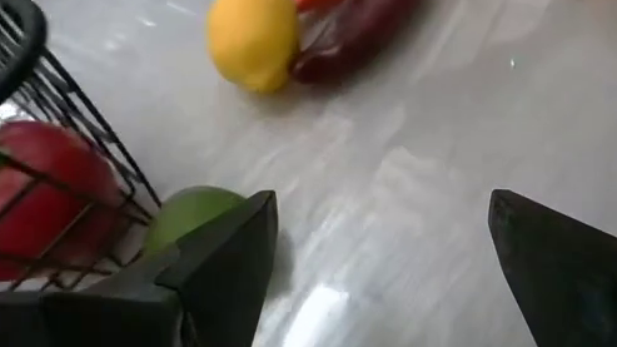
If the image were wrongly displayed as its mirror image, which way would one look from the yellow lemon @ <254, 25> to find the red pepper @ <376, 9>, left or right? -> Left
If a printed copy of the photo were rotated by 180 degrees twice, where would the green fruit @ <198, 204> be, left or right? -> Left
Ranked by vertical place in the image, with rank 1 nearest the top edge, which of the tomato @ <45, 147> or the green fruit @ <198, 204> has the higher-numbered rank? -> The green fruit
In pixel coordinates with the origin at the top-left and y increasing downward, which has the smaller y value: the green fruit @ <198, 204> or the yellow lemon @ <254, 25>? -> The yellow lemon
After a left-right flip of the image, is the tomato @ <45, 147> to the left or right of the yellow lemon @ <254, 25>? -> Right
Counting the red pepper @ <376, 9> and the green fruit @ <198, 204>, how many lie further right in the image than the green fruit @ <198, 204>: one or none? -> One
